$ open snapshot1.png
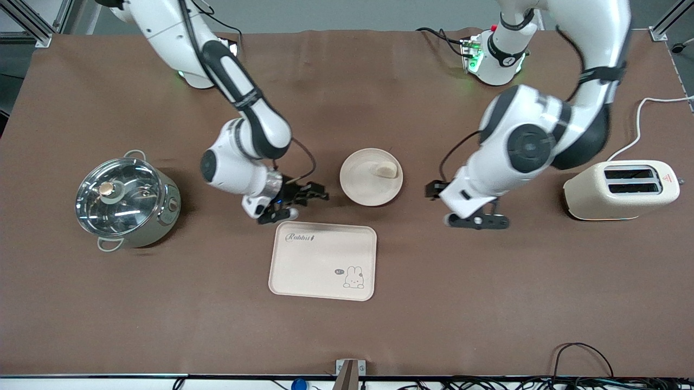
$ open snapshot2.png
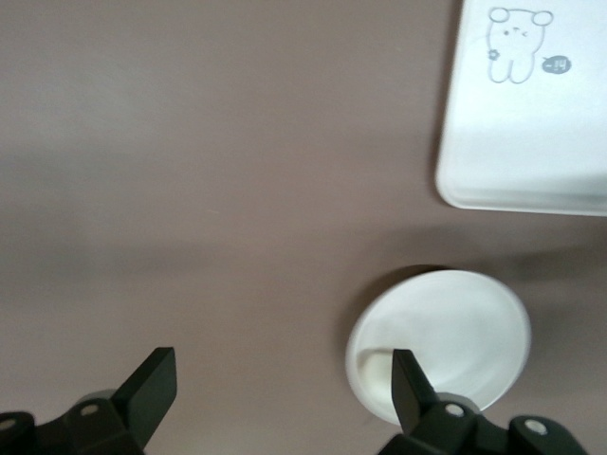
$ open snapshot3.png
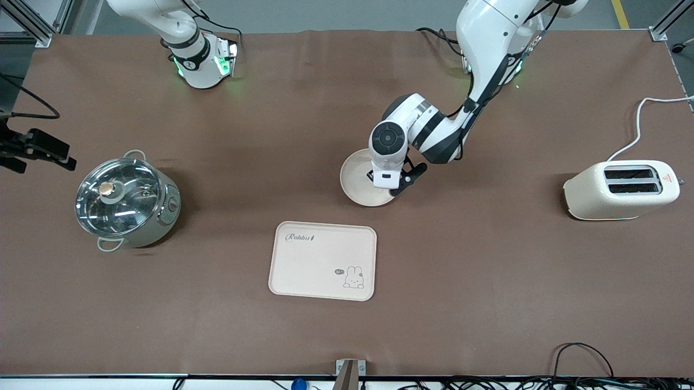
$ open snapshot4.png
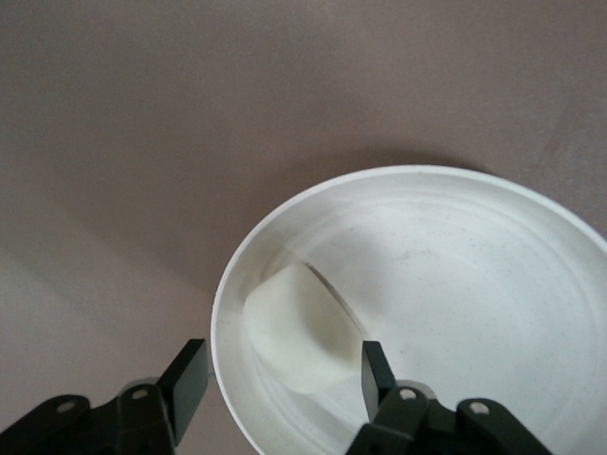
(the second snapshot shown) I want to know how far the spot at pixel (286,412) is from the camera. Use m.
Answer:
0.445
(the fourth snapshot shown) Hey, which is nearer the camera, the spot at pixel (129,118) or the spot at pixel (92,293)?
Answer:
spot at pixel (129,118)
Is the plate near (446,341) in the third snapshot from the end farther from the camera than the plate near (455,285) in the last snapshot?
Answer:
yes
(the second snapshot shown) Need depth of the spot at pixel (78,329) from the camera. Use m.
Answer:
0.401
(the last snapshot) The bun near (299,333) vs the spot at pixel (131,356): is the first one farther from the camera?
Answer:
no
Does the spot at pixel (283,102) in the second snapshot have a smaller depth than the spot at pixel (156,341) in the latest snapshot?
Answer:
no
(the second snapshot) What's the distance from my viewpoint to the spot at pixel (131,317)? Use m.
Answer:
0.399
